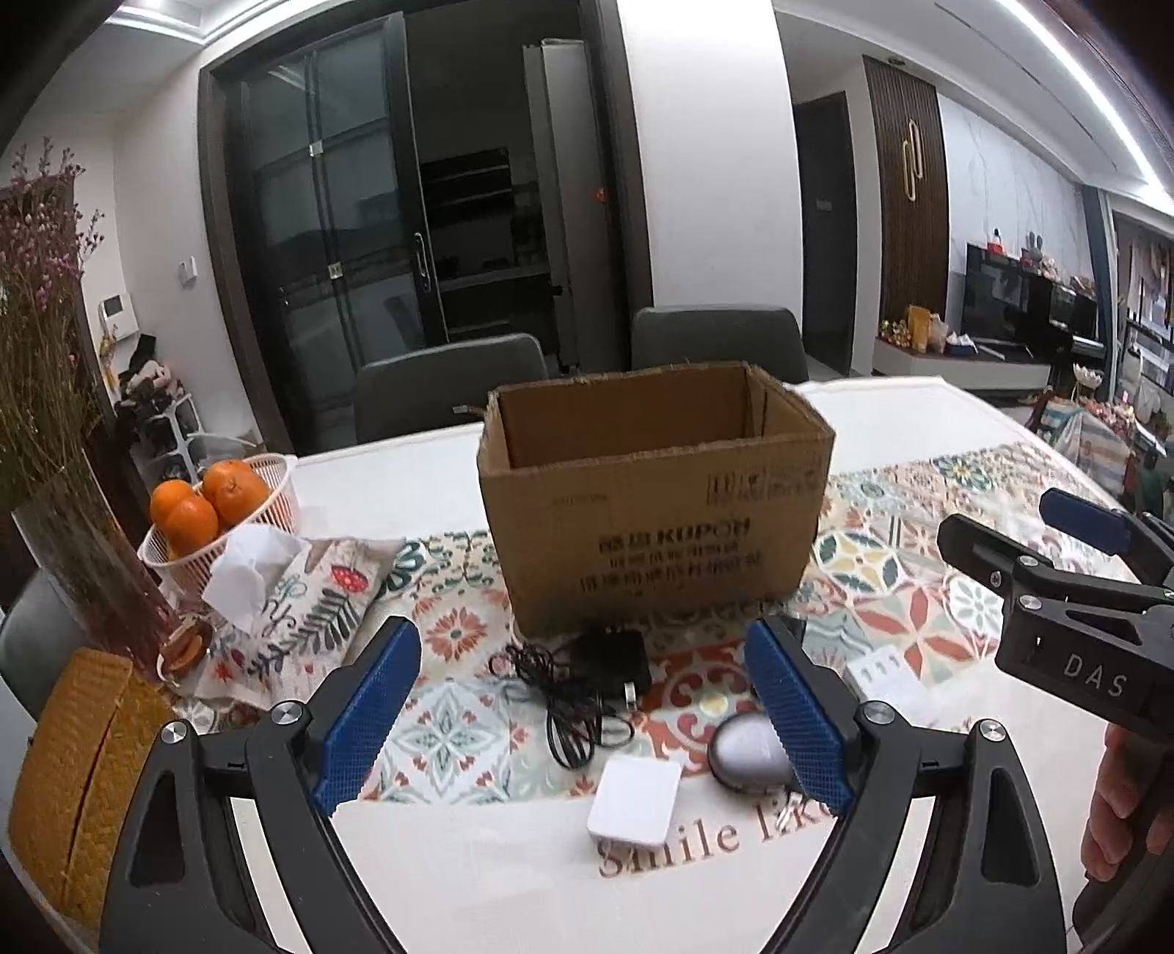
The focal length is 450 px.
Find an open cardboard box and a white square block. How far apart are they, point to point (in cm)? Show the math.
Open cardboard box: pixel (657, 514), depth ≈ 27.7 cm
White square block: pixel (635, 800), depth ≈ 20.5 cm
Difference in the image plane ≈ 15.6 cm
Depth difference = 27.7 - 20.5 = 7.2 cm
Total distance = √(difference in the image plane² + depth difference²) = √(15.6² + 7.2²) = 17.2 cm
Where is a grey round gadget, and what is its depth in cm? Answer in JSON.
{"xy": [742, 753], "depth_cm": 21.6}
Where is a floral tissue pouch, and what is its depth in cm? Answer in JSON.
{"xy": [294, 609], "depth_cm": 30.0}
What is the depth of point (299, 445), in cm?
164.4
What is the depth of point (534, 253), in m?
2.049
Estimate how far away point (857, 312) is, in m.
2.439
